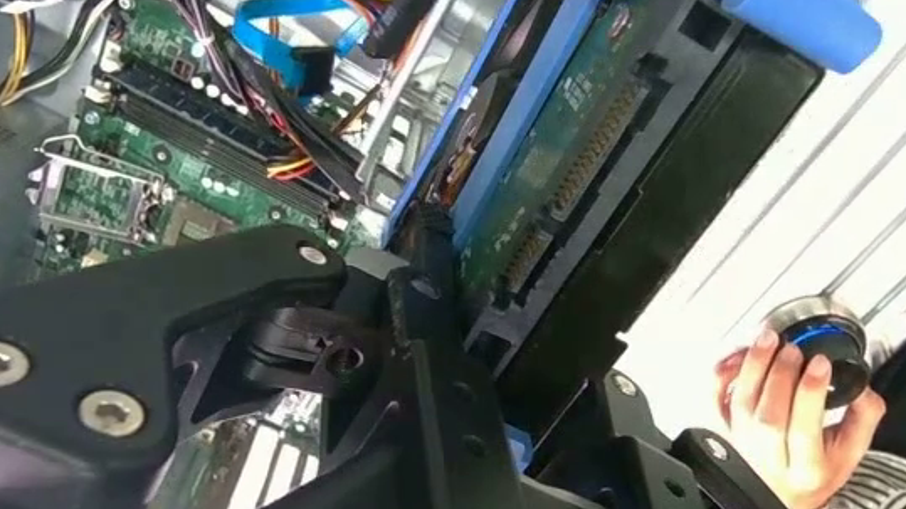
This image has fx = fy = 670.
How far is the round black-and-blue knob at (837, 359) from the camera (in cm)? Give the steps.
Physical size ≈ 7.3 cm
Opposite edges: (794, 299), (861, 392)
Size in pixels = sqrt((861 - 794)^2 + (392 - 299)^2) = 115 px
Distance from the camera = focal length * physical size / size in pixels = 670 * 7.3 / 115 = 42.5 cm
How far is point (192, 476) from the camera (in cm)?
44.9
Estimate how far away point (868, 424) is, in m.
0.453
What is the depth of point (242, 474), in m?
0.473
